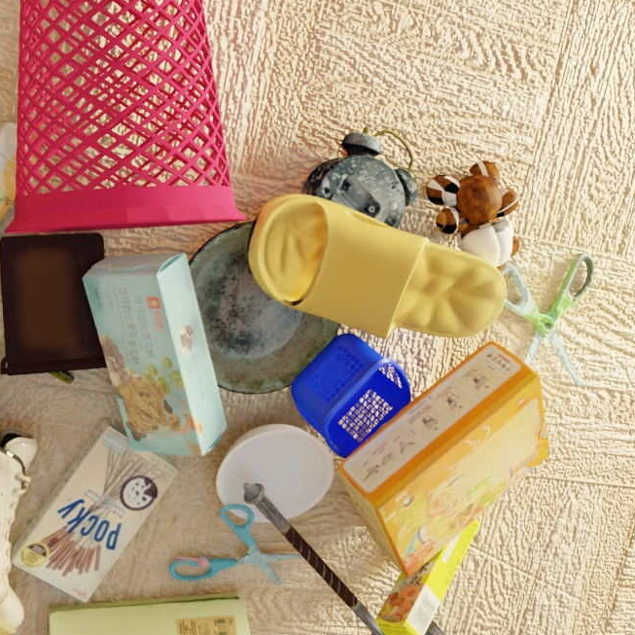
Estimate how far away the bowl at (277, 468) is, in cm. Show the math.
Edges: (216, 473), (334, 473)
Actual span across the line of sight ≈ 11.0 cm
Span in pixels = 334 - 216 = 118 px
Focal length ≈ 890 px
Depth = focal length · actual span / span in pixels = 890 · 11.0 / 118 = 83.0 cm
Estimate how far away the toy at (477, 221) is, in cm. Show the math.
Edges: (491, 161), (492, 264)
Actual span across the line of sight ≈ 9.9 cm
Span in pixels = √((492 - 491)² + (264 - 161)²) = 103 px
Depth = focal length · actual span / span in pixels = 890 · 9.9 / 103 = 85.5 cm
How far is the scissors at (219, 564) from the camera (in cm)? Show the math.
Edges: (174, 558), (297, 558)
Actual span across the line of sight ≈ 11.7 cm
Span in pixels = 297 - 174 = 123 px
Depth = focal length · actual span / span in pixels = 890 · 11.7 / 123 = 84.7 cm
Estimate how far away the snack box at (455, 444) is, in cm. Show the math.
Edges: (367, 528), (539, 377)
Actual span across the line of sight ≈ 21.9 cm
Span in pixels = √((539 - 367)² + (528 - 377)²) = 229 px
Depth = focal length · actual span / span in pixels = 890 · 21.9 / 229 = 85.1 cm
